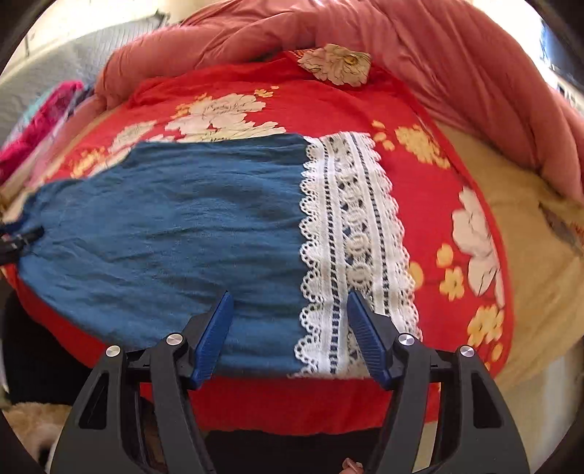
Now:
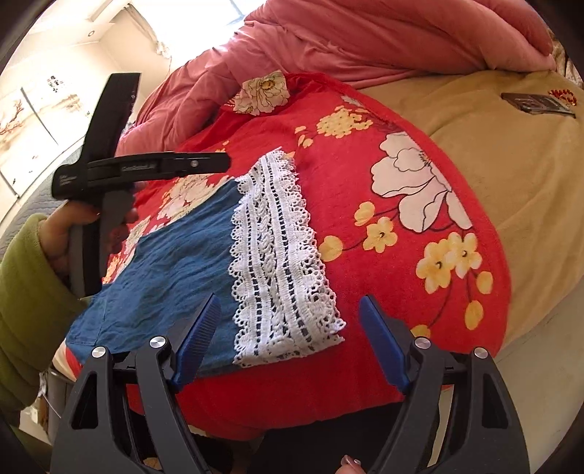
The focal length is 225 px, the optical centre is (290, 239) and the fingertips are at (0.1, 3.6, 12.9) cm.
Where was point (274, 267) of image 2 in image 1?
[369, 282]
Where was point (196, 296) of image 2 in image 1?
[238, 268]
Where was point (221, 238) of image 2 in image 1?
[282, 201]
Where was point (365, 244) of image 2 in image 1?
[442, 286]
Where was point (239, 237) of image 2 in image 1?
[312, 213]
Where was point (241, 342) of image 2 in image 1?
[306, 351]
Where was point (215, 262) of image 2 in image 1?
[270, 228]
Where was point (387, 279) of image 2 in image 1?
[452, 327]
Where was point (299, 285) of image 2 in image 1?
[396, 314]
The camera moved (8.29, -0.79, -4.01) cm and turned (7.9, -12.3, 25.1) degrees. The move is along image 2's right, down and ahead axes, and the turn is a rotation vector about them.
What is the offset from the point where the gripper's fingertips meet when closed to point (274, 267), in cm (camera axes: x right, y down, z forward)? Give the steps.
Match in image 1: (369, 282)
Lens distortion: small
With the camera's turn undone = (369, 282) rotated by (-7.9, 12.3, -25.1) degrees = (451, 266)
Parallax in x = 451 - 274 = 177 px
Pixels from centre = 451 - 290 = 161 px
Depth = (focal length * move right - pixels from centre * move ahead) / parallax = (225 * 8.29 - 161 * (-4.01)) / 177 = (1865.25 - (-645.61)) / 177 = 2510.86 / 177 = 14.2 cm
Right of the camera = (x - centre x) * depth / focal length = (274 - 290) * 14.2 / 225 = -1.0 cm
Down from the camera = (y - centre y) * depth / focal length = (267 - 239) * 14.2 / 225 = 1.8 cm
Offset = (right, down, depth) - fingertips = (-1.0, 1.8, 14.2) - (0.1, 3.6, 12.9) = (-1.1, -1.8, 1.3) cm
Between the fingers? no
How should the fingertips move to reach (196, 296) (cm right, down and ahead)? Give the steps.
Match in image 1: (238, 268)
Lens distortion: small
With the camera's turn undone = (238, 268) rotated by (-7.9, 12.3, -25.1) degrees = (309, 308)
Parallax in x = 309 - 196 = 113 px
Pixels from centre = 309 - 290 = 19 px
Depth = (focal length * move right - pixels from centre * move ahead) / parallax = (225 * 8.29 - 19 * (-4.01)) / 113 = (1865.25 - (-76.19)) / 113 = 1941.44 / 113 = 17.2 cm
Right of the camera: about -7.9 cm
Down from the camera: about 4.8 cm
Offset = (right, down, depth) - fingertips = (-7.9, 4.8, 17.2) - (0.1, 3.6, 12.9) = (-8.0, 1.2, 4.3) cm
Between the fingers? no
